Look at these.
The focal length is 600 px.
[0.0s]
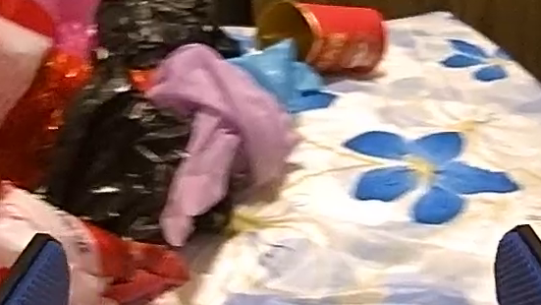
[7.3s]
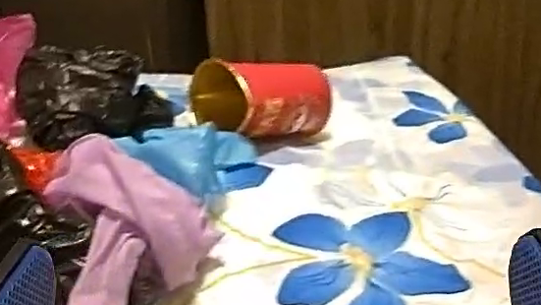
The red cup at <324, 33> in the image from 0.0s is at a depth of 41.4 cm.
